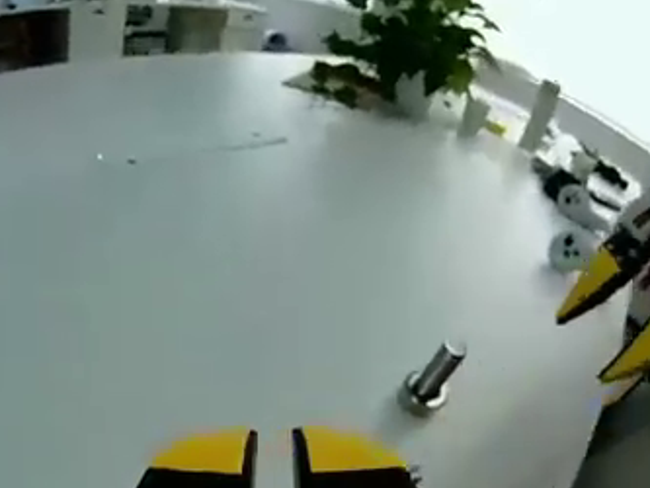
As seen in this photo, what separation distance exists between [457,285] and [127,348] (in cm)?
34.4

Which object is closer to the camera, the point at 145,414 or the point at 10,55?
the point at 145,414

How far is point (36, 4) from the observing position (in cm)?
199.7

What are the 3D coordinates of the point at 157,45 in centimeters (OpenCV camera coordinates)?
(-170.1, -210.2, 371.7)

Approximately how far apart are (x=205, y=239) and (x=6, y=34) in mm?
4774

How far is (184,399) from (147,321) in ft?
0.255

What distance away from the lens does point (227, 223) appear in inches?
17.00

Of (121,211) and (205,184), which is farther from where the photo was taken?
(205,184)

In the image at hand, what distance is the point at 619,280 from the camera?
7.74 inches

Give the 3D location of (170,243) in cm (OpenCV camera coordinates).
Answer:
(-14.9, -0.1, 38.3)

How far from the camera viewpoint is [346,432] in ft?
0.884

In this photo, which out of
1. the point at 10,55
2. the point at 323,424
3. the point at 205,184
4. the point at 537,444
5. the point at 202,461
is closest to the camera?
the point at 202,461

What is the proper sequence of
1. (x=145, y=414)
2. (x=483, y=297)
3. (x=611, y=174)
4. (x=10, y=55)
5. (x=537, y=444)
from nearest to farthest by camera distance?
(x=145, y=414)
(x=537, y=444)
(x=483, y=297)
(x=611, y=174)
(x=10, y=55)

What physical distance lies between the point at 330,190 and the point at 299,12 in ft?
11.955

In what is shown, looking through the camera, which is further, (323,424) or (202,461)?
(323,424)

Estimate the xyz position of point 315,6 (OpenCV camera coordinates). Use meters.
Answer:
(-0.027, -2.171, 3.351)

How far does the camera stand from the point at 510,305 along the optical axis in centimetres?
44.2

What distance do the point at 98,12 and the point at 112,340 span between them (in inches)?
113.48

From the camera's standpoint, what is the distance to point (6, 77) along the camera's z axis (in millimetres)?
687

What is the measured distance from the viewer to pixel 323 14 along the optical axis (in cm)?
331.5

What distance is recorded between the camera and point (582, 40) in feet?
6.187

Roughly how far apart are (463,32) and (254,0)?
149.62 inches

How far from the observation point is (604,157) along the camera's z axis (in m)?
1.951
